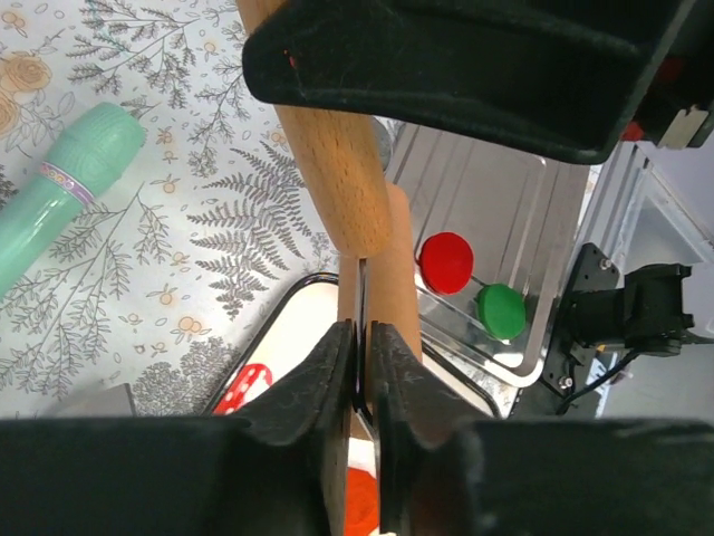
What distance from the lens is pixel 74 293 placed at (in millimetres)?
341

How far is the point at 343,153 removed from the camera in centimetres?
12.9

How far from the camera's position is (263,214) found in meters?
0.416

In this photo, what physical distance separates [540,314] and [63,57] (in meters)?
0.513

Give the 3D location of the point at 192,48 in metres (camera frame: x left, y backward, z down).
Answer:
(0.140, -0.413, -0.187)

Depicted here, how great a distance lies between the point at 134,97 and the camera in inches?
15.11

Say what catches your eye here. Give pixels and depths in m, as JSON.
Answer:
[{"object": "drum", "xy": [401, 278], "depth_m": 0.162}, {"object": "teal rolling pin", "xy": [7, 246], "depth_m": 0.302}]

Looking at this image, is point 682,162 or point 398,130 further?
point 682,162

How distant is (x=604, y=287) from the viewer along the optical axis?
0.597 m

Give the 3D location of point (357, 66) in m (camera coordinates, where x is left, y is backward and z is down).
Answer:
(0.000, -0.100, -0.042)

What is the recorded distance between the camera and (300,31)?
0.095 m

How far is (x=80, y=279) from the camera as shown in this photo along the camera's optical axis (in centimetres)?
34.4

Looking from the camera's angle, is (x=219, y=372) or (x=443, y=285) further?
(x=443, y=285)

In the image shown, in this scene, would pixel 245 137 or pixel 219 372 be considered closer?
pixel 219 372

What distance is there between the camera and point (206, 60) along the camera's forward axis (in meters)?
0.417

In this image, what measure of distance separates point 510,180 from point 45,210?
1.522 feet

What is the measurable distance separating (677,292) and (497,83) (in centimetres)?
43.9
